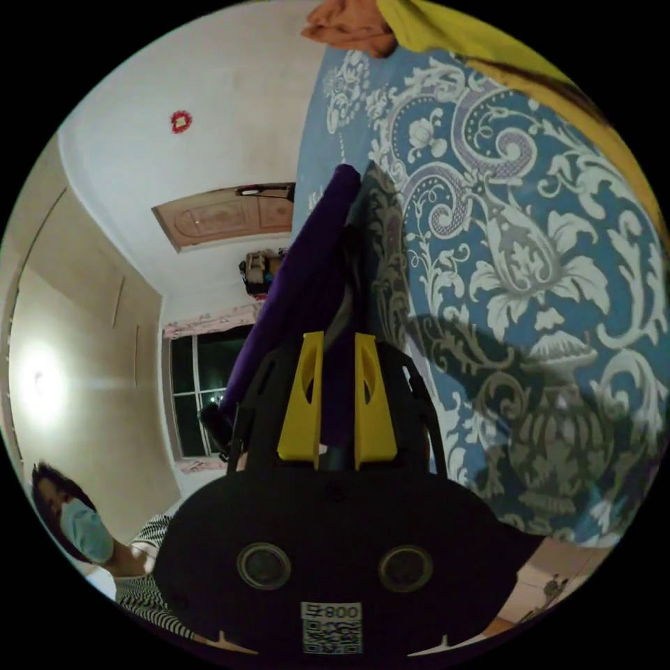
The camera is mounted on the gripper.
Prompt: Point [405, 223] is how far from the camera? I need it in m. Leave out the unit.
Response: 0.171

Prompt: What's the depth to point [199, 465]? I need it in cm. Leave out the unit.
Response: 266.1

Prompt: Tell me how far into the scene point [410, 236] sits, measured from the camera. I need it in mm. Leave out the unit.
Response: 168

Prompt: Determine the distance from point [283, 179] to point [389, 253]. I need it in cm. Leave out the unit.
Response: 267.1

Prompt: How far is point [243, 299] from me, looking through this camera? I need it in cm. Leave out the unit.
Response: 363.3

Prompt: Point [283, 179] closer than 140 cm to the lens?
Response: no

